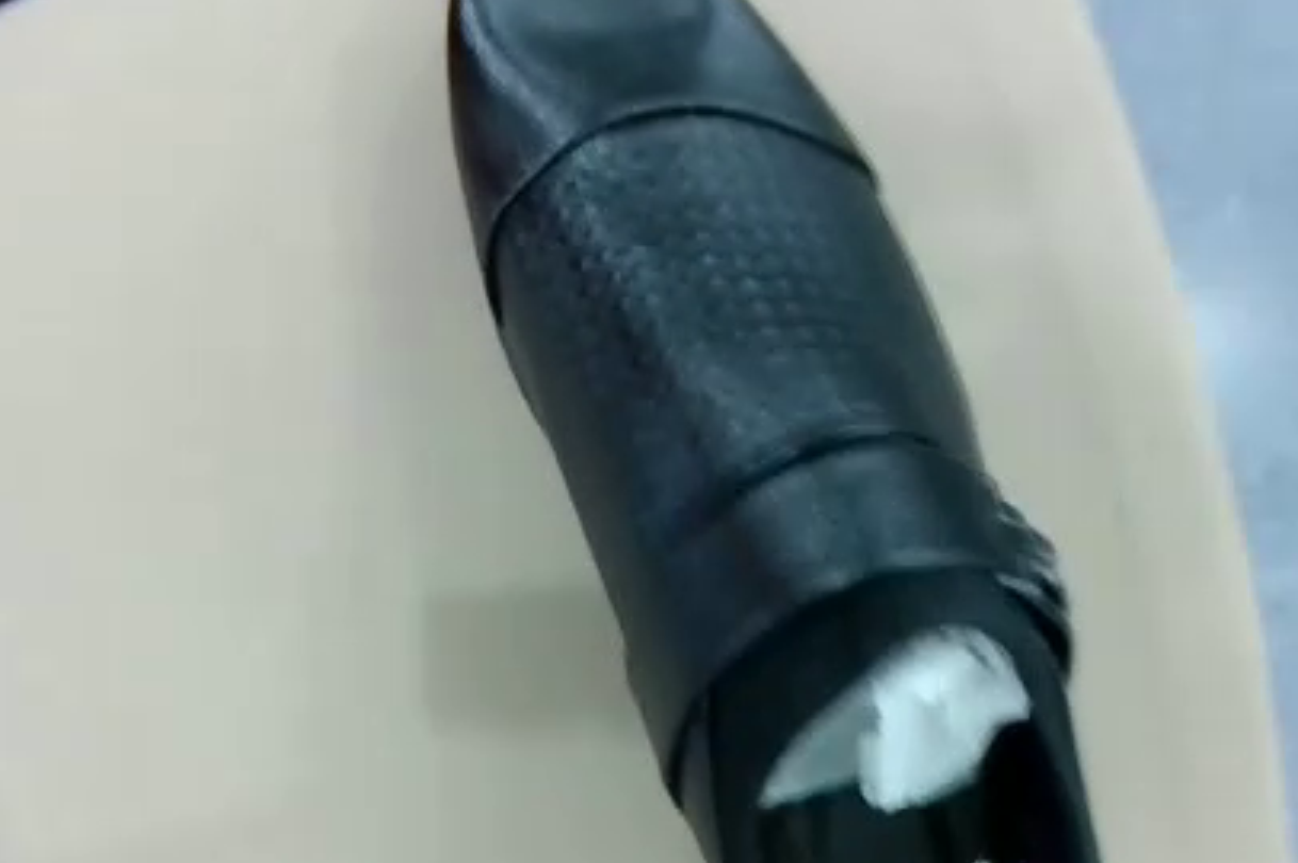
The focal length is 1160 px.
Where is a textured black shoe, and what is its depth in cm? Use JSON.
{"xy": [842, 615], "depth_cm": 16.3}
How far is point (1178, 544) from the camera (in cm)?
26.1
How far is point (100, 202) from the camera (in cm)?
24.1
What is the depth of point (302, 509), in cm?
25.2
